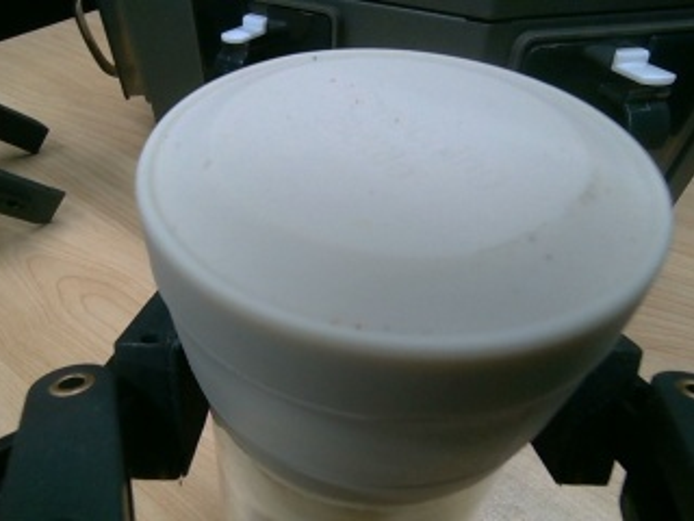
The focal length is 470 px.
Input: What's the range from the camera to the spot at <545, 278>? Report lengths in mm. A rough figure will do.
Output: 47
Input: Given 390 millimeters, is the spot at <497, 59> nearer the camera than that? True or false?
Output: true
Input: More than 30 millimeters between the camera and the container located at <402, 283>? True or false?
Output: true
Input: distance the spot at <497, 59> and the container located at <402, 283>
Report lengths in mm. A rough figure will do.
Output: 137
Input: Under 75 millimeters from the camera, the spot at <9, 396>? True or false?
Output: false
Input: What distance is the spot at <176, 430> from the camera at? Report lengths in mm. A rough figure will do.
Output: 71
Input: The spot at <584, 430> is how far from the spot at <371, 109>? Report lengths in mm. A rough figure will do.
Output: 56
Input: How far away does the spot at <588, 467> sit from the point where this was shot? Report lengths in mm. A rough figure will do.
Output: 75
